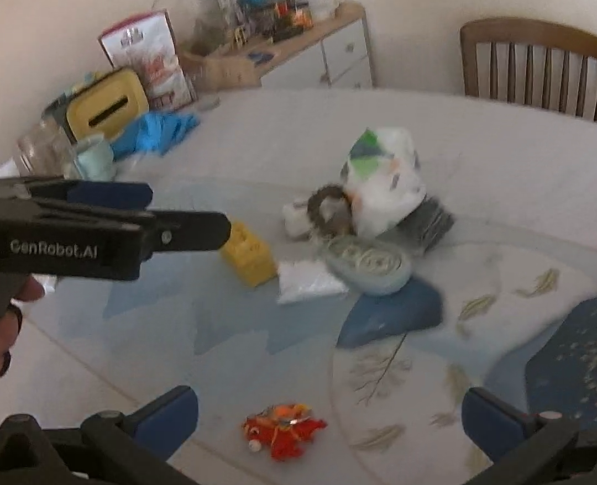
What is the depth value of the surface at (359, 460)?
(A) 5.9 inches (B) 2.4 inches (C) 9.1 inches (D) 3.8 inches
C
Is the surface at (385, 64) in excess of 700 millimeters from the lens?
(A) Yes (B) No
A
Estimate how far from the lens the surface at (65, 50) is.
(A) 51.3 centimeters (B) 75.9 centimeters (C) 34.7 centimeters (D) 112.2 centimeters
B
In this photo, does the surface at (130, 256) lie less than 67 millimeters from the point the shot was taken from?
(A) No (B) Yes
A
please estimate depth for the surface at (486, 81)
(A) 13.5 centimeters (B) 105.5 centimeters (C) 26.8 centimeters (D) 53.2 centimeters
B
